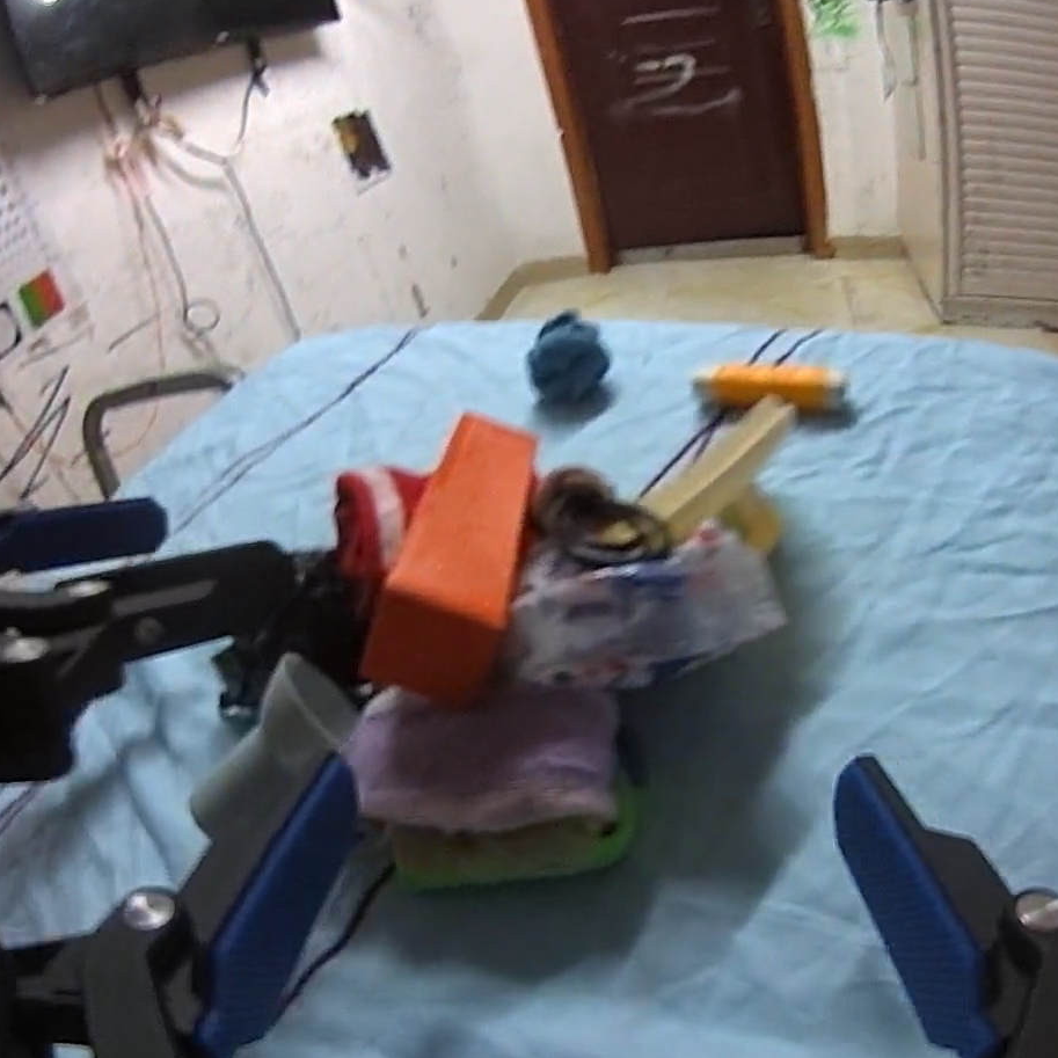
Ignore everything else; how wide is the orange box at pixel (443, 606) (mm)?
23mm
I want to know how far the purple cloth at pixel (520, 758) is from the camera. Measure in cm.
13.3cm
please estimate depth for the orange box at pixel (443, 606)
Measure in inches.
5.0in
